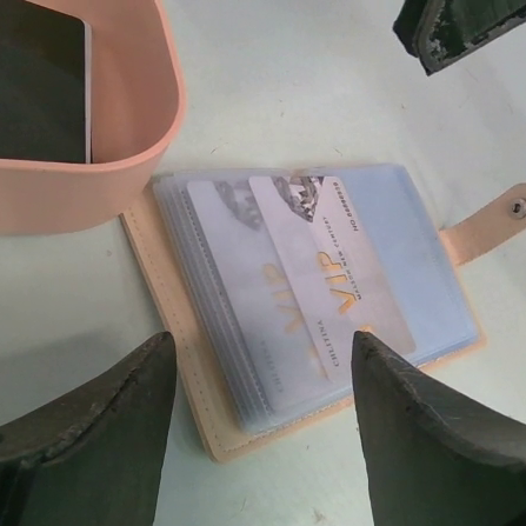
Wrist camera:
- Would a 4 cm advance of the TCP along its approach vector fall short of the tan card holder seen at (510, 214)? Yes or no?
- Yes.
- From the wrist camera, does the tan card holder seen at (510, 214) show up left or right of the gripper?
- Right.
